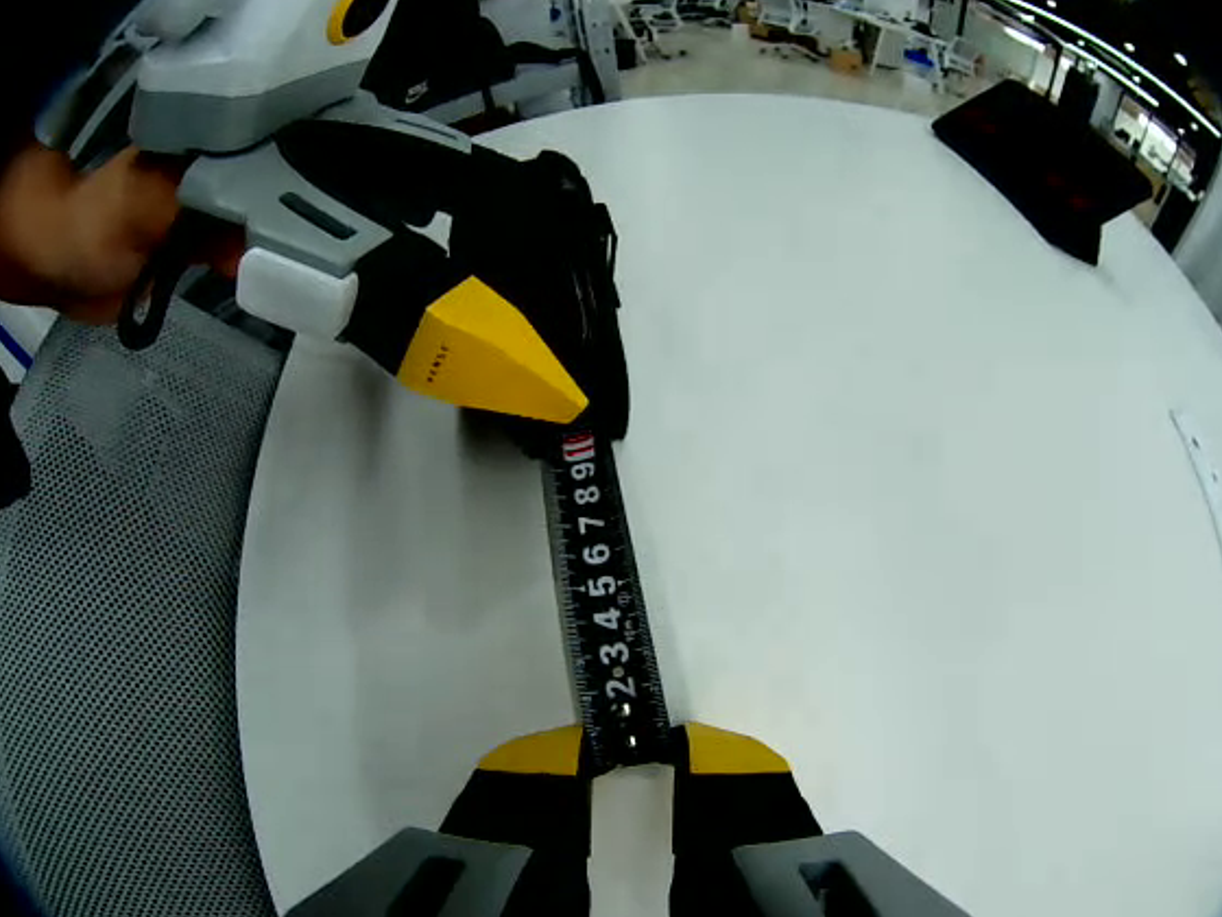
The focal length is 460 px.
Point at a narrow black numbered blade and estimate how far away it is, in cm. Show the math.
Pixel: (612, 656)
Opposite edges: (562, 606), (640, 592)
Size in pixels = sqrt((640 - 562)^2 + (606 - 592)^2) = 79 px
Physical size ≈ 2.1 cm
Distance from the camera = focal length * physical size / size in pixels = 460 * 2.1 / 79 = 12.2 cm
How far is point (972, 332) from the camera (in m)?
0.176
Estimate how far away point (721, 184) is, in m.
0.234
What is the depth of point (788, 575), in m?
0.142
